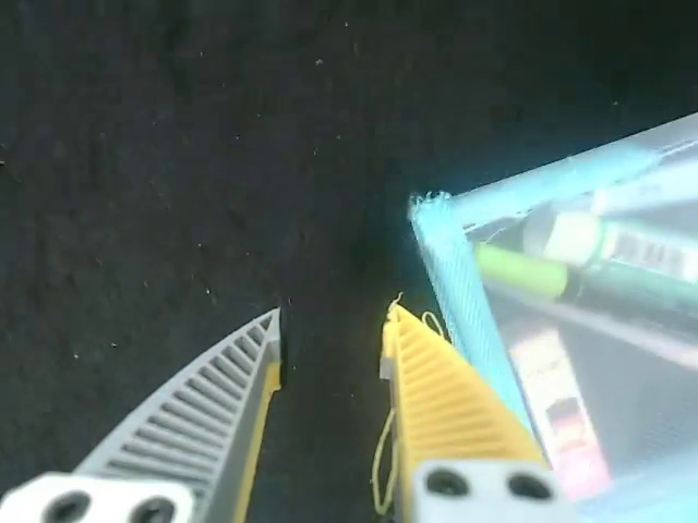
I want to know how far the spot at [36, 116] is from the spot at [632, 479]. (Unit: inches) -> 8.9 in
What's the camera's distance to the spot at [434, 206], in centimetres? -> 15.1 cm
